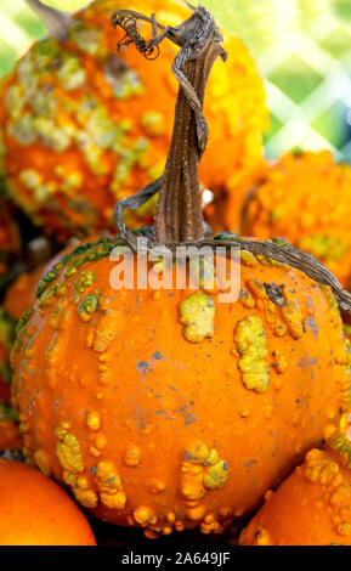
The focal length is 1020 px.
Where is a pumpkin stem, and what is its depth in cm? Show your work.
Location: (186, 122)
Edges: (174, 241), (186, 3)
Size in the image = √((186 − 174)² + (241 − 3)²) = 238 px
Actual size ≈ 12.5 cm
Depth = focal length × actual size / size in the image = 1020 × 12.5 / 238 = 53.6 cm
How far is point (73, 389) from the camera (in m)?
0.536
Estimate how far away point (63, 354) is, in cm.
54.3
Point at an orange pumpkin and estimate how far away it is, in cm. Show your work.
Location: (175, 361)
Edges: (153, 536), (208, 15)
Size in the image = √((208 − 153)² + (536 − 15)²) = 524 px
Actual size ≈ 27.4 cm
Depth = focal length × actual size / size in the image = 1020 × 27.4 / 524 = 53.3 cm
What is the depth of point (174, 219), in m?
0.564
